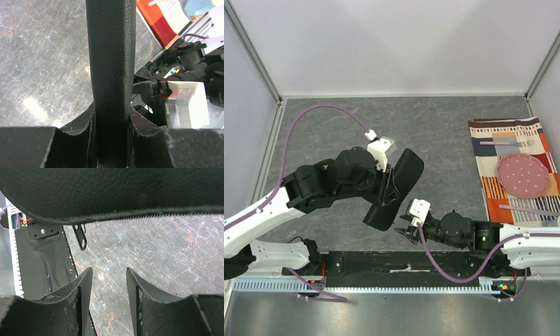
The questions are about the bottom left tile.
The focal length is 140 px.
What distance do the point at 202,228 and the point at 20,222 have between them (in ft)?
1.634

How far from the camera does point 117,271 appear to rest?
31.4 cm

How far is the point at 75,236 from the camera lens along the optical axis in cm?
35.1

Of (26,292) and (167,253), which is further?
(167,253)

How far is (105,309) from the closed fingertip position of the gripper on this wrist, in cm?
16.1

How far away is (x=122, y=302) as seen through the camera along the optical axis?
0.936ft

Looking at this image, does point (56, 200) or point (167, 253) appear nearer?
point (56, 200)

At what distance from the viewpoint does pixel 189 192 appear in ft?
0.189

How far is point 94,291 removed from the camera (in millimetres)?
293

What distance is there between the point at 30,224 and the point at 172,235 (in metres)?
0.376

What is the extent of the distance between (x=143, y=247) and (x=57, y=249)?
0.211 meters

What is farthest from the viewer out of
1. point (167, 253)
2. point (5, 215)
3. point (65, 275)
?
point (5, 215)

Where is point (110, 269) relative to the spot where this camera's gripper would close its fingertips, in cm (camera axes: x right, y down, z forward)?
(0.1, 1.8, 16.7)

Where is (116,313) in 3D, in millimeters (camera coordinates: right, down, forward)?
(10, 124, 276)

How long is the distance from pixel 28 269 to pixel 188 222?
0.432m

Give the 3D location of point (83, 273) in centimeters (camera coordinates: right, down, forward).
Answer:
(-2.6, 2.0, 12.8)

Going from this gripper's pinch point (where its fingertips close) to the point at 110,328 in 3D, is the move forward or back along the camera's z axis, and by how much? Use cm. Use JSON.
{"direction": "forward", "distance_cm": 11.4}

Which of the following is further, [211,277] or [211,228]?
[211,228]

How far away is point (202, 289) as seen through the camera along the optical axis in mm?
303

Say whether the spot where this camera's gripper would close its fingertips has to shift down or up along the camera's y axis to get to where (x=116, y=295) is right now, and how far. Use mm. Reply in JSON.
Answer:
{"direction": "down", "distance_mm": 71}

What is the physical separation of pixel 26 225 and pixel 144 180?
38.2cm

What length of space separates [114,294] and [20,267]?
0.219m

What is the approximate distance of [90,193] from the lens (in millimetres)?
65

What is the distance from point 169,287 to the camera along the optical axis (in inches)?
11.92

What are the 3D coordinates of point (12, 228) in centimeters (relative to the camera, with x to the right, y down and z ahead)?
(-25.7, -6.2, 35.3)

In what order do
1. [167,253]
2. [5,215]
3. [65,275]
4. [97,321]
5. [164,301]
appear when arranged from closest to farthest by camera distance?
[164,301]
[97,321]
[65,275]
[167,253]
[5,215]

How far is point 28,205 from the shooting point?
0.074 m
